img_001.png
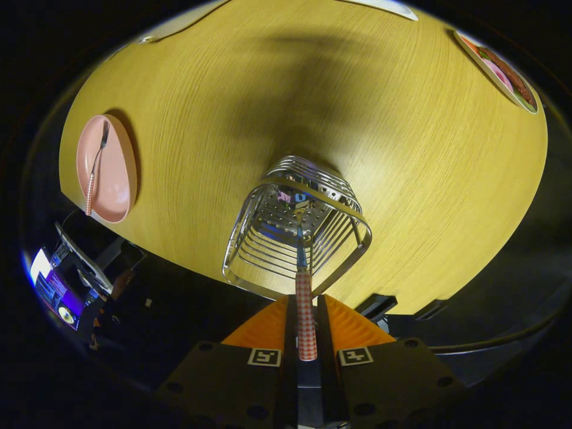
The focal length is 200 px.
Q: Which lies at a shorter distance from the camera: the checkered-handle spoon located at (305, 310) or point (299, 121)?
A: checkered-handle spoon located at (305, 310)
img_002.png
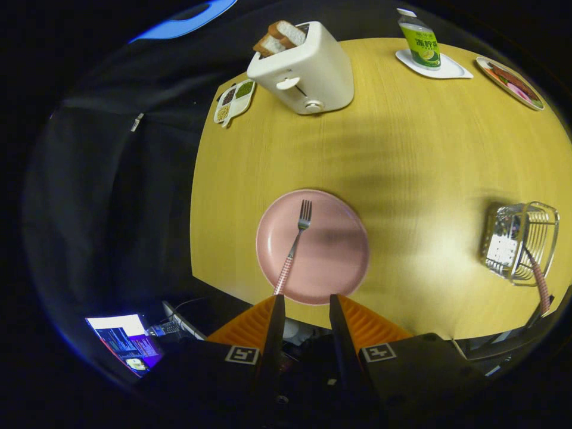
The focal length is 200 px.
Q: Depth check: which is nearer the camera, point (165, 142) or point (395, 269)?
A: point (395, 269)
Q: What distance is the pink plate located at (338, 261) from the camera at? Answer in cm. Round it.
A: 29
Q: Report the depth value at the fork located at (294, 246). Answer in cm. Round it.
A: 34
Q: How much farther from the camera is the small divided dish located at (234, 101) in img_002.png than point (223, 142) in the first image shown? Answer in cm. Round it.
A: 31
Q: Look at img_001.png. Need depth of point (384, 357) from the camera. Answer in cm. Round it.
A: 5
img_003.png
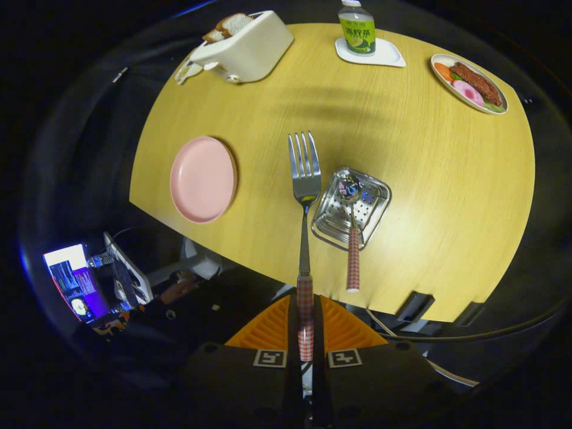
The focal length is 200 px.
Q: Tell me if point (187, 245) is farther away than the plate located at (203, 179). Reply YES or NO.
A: YES
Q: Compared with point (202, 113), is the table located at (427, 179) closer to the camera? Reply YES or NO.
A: YES
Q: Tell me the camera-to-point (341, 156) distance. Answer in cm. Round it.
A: 30
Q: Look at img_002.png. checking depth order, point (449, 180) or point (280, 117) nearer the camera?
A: point (449, 180)
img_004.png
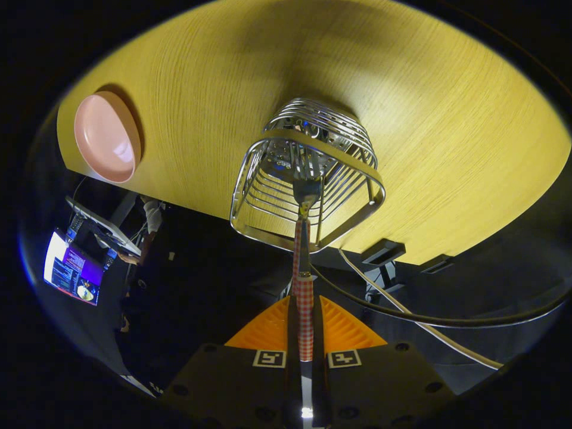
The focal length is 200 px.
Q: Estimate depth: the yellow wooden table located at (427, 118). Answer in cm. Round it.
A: 12
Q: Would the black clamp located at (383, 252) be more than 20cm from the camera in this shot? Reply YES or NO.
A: YES
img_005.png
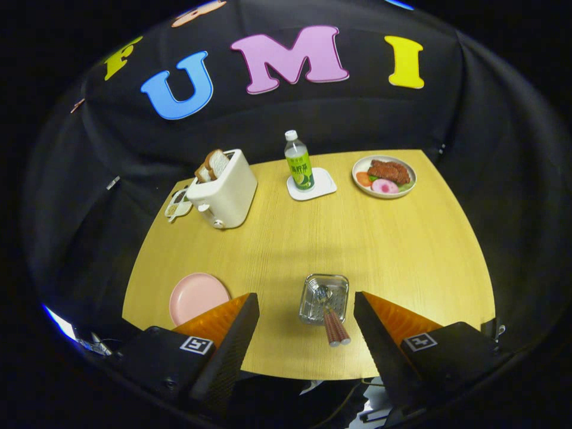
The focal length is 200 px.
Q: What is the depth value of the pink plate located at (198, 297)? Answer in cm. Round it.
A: 43
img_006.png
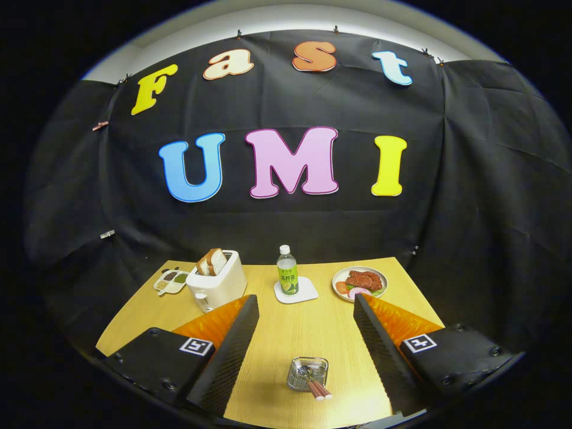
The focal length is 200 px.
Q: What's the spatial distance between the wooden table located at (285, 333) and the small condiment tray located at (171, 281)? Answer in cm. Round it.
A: 58
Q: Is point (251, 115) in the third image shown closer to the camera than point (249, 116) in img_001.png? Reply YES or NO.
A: NO
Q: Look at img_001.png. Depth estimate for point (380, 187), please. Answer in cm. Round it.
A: 18
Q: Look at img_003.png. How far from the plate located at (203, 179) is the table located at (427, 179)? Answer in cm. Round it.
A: 44
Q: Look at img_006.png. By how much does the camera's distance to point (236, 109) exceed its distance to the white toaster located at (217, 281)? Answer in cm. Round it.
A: 21
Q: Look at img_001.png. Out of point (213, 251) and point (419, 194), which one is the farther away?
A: point (213, 251)
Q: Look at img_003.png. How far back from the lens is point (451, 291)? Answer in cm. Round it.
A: 24
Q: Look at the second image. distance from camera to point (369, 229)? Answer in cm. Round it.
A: 27
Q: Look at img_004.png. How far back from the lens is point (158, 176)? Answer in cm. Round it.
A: 27
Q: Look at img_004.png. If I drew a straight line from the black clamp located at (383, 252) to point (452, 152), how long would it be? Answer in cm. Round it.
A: 23
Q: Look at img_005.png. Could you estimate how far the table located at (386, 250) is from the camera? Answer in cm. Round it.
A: 38
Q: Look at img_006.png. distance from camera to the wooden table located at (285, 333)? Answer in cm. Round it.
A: 44
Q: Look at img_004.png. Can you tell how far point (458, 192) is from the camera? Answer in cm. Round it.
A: 17
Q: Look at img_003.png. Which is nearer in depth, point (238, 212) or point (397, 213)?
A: point (397, 213)
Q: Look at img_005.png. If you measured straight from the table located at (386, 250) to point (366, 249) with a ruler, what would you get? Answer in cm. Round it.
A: 4
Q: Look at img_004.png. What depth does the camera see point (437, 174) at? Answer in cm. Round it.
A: 16
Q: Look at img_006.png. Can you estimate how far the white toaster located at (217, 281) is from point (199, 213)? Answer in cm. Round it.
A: 47
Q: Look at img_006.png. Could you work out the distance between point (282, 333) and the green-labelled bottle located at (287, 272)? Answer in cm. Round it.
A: 21
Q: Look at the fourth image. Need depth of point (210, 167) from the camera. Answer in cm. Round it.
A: 23
